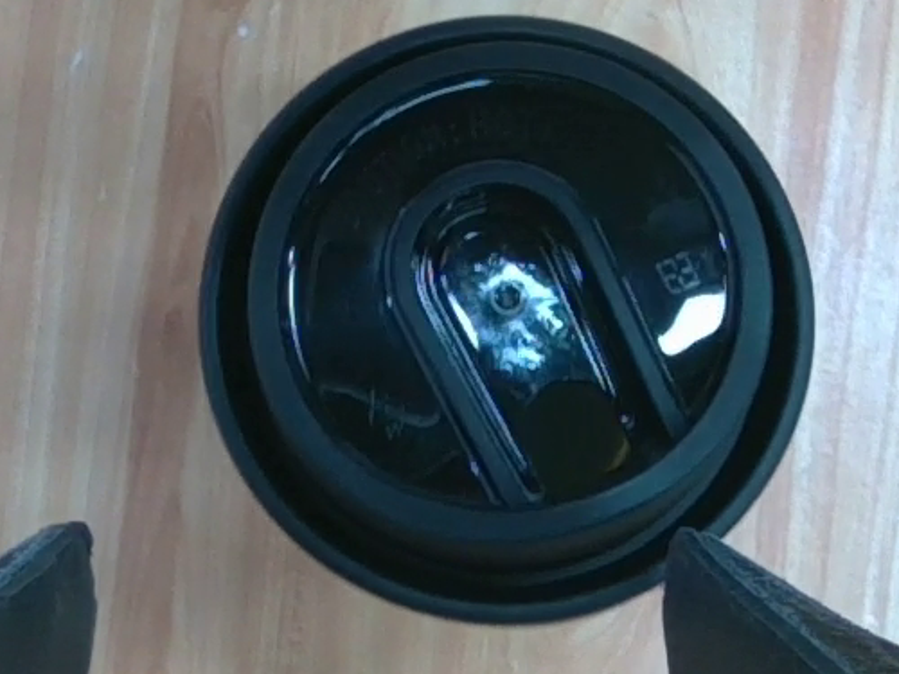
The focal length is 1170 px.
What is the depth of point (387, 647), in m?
0.258
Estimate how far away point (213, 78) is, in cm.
27.5
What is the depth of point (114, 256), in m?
0.272
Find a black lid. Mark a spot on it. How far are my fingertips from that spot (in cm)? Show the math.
Where the fingertips would meet: pixel (377, 571), depth ~ 14.9 cm
Black lid: pixel (506, 301), depth ~ 15.9 cm
Ahead = object depth - fingertip depth = 15.9 - 14.9 = 1.0 cm
Right of the fingertips ~ 1.7 cm
Down from the fingertips ~ -3.5 cm
Straight-line distance = sqrt(ahead**2 + right**2 + down**2) = sqrt(1.0**2 + 1.7**2 + (-3.5)**2) = 4.0 cm
